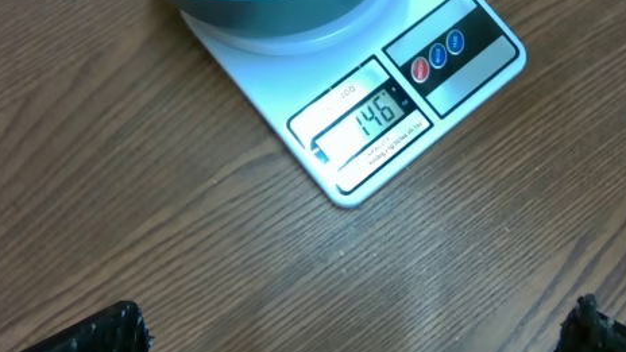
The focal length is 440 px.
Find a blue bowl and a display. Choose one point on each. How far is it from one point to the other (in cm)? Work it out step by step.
Blue bowl: at (258, 15), depth ≈ 19.8 cm
Display: at (378, 112), depth ≈ 25.8 cm
Difference in the image plane ≈ 6.7 cm
Depth difference = 25.8 − 19.8 = 6.0 cm
Straight-line distance = √(difference in the image plane² + depth difference²) = √(6.7² + 6.0²) = 9.0 cm
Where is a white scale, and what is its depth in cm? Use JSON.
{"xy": [363, 85], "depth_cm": 25.8}
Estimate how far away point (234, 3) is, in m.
0.183
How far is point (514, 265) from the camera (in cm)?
25.3
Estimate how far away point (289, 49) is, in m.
0.246
